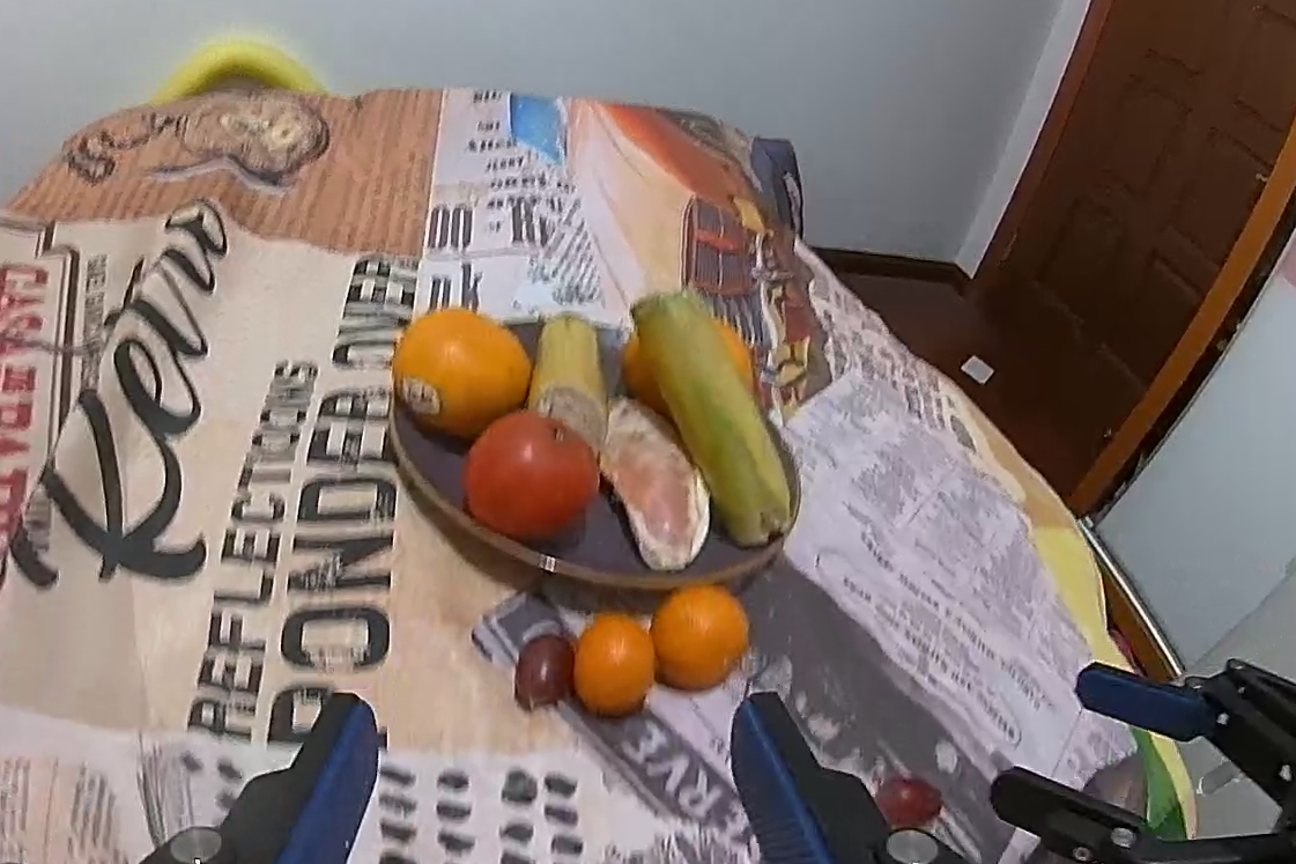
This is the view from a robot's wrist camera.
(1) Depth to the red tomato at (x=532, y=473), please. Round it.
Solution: 25cm
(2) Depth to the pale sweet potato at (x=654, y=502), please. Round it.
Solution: 29cm
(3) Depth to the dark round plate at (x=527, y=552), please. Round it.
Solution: 26cm
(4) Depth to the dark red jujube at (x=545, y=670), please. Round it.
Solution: 25cm
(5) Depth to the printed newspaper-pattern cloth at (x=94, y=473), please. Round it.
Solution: 26cm
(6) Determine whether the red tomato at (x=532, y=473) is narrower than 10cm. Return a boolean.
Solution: True
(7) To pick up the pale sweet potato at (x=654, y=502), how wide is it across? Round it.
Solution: 4cm
